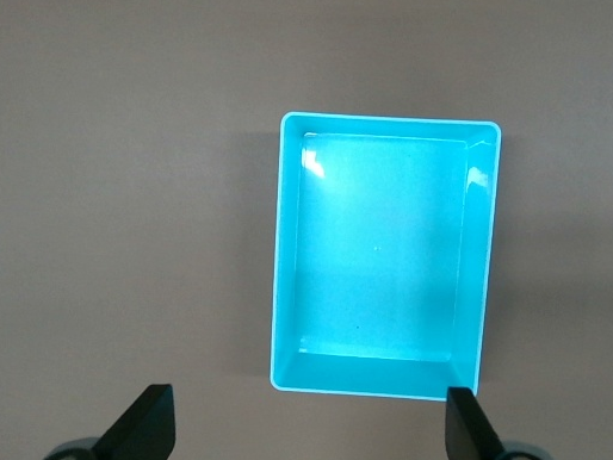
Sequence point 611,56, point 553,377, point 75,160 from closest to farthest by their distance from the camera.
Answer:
point 611,56 → point 553,377 → point 75,160

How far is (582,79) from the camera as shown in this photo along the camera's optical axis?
0.57 m

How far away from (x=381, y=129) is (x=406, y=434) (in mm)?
421

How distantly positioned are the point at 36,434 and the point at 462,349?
621 millimetres

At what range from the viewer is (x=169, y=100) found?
0.63m

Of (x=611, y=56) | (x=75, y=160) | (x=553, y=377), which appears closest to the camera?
(x=611, y=56)

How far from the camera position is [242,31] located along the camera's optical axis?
2.006 feet

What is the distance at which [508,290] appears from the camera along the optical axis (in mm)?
604

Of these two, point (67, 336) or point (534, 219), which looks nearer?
point (534, 219)

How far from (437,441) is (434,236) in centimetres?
29.1

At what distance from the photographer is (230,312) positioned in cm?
64.6

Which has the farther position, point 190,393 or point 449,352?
point 190,393

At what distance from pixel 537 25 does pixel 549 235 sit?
27.1cm

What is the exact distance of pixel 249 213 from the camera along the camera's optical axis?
631 millimetres

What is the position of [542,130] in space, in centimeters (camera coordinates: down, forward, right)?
(-13.0, 58.2, 30.7)

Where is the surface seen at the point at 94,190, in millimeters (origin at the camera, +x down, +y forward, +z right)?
(-54, 651, -288)

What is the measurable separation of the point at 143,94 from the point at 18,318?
0.36 metres

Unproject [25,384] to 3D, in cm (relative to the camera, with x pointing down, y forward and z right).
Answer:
(22.3, 68.7, -40.4)

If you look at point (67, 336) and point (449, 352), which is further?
point (67, 336)

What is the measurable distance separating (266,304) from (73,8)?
0.47 meters

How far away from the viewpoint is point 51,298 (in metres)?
0.67

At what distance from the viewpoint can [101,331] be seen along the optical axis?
26.30 inches

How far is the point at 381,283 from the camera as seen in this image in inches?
24.42
